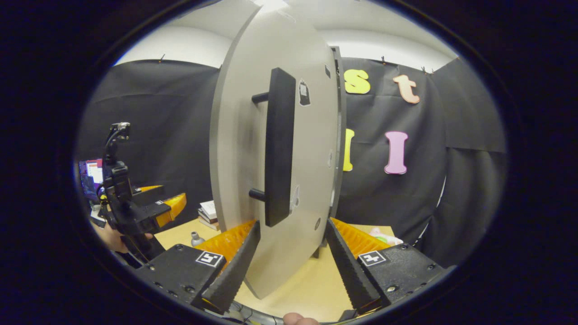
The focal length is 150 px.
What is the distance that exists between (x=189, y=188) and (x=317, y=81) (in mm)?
982

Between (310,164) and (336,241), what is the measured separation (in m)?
0.17

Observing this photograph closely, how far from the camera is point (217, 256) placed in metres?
0.06

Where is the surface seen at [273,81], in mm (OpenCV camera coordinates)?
(-14, -79, 99)

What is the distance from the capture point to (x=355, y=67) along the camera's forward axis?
0.75 meters

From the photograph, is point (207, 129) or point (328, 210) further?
point (207, 129)

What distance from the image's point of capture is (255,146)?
0.469ft

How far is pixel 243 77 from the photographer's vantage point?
0.11 metres

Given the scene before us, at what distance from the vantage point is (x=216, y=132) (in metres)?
0.11

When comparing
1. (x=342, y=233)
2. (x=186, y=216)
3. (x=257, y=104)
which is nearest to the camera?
(x=342, y=233)

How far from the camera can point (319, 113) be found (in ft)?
0.86

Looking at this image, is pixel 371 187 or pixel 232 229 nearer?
pixel 232 229

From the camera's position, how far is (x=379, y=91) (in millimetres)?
722

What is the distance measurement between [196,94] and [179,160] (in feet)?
1.76

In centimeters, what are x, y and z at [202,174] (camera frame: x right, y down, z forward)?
(-60.7, 6.3, 86.5)

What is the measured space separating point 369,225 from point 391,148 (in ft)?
1.93

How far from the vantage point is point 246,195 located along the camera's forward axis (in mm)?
140

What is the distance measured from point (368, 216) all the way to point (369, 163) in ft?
1.40

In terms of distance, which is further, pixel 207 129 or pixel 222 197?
pixel 207 129

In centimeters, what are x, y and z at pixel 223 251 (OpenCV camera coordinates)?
(-4.7, 6.9, 7.7)

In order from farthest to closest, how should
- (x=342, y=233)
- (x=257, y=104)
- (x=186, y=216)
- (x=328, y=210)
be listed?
(x=186, y=216), (x=328, y=210), (x=257, y=104), (x=342, y=233)

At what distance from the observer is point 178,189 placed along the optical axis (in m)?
0.73

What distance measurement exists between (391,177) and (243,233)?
3.159 ft
